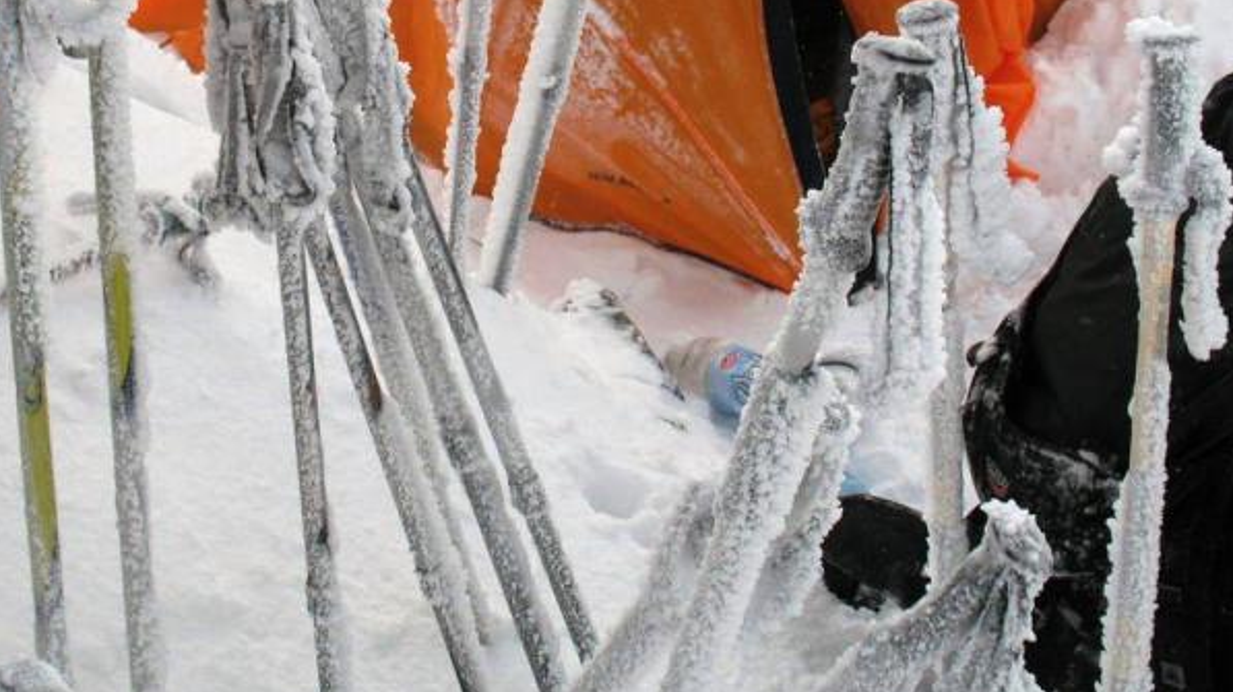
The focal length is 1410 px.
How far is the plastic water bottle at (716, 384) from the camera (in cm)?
280.5
